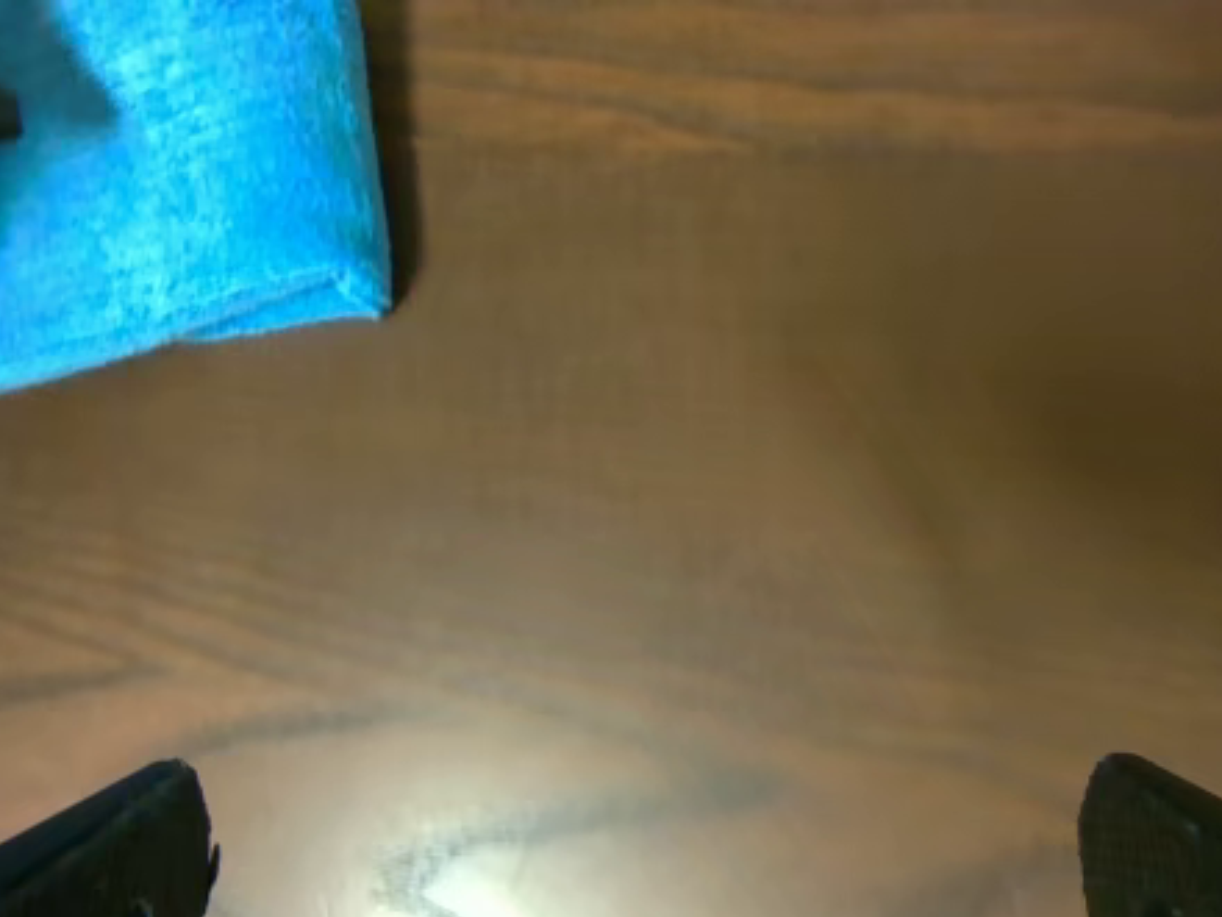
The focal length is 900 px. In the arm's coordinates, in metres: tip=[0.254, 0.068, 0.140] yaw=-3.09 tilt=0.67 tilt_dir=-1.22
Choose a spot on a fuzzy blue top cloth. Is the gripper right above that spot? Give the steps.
Fuzzy blue top cloth: pixel (173, 220)
Spot straight below the gripper: (761, 741)
Error right in the picture ≈ -0.169 m
Error up in the picture ≈ 0.149 m
Picture right, in the arm's axes = (cos(yaw), sin(yaw)) = (cos(-3.09), sin(-3.09)) = (-0.999, -0.052)
Picture up, in the arm's axes = (-sin(yaw), cos(yaw)) = (0.052, -0.999)
Move = error right * picture right + error up * picture up = -0.169 * (-0.999, -0.052) + 0.149 * (0.052, -0.999) = (0.177, -0.140) m
Target = tip + move = (0.254, 0.068) + (0.177, -0.140) = (0.431, -0.072) m
Length of the move = sqrt(0.177^2 + (-0.140)^2) = 0.226 m
Lined up (within 0.02 m)? 0.226 >= 0.02, so no
